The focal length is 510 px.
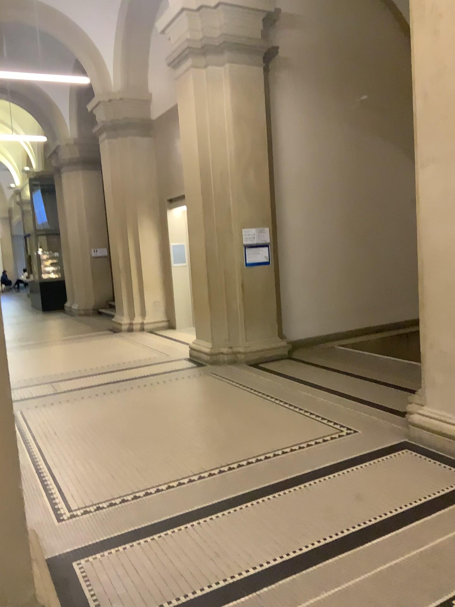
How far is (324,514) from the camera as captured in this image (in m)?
2.86

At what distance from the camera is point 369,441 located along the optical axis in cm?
387

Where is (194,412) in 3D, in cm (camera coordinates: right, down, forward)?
(-30, 108, 472)

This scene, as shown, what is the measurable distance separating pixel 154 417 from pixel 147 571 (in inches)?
89.0

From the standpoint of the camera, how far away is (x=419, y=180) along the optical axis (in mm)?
3670

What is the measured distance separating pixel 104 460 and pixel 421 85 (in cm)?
358

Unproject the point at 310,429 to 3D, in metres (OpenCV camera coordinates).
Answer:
(0.70, 1.10, 4.20)

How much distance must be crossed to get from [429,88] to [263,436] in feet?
9.43

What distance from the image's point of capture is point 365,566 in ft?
7.84

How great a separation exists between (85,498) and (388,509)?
186cm

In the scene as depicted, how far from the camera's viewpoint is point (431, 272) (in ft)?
11.8

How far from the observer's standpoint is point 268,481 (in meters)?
3.33

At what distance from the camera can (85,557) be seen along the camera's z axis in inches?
103

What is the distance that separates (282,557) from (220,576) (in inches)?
12.9

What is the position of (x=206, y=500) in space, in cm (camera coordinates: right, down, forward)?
(-13, 126, 314)

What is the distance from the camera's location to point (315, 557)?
248 cm

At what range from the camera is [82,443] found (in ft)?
13.7
